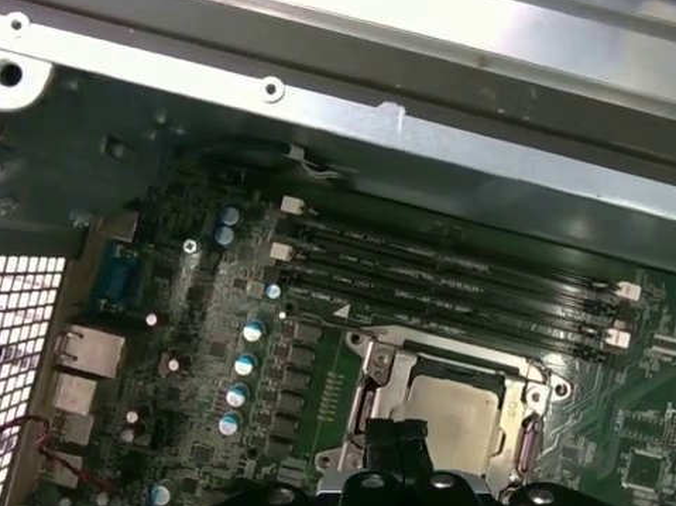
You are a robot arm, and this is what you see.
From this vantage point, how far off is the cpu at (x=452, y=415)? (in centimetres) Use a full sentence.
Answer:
The cpu at (x=452, y=415) lies at roughly 24.2 cm from the camera.
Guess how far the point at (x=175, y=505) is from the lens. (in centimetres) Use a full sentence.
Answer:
The z-distance from the camera to the point at (x=175, y=505) is 25.2 cm.
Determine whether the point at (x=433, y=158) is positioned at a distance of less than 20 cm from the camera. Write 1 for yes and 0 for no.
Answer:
1
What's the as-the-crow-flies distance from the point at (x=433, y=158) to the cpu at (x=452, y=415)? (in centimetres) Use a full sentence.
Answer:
The distance separating the point at (x=433, y=158) and the cpu at (x=452, y=415) is roughly 16.6 cm.
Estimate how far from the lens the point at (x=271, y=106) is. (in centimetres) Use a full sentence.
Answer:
From the lens, the point at (x=271, y=106) is about 10.4 cm away.
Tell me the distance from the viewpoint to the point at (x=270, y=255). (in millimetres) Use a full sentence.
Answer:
The distance between the lens and the point at (x=270, y=255) is 251 mm.
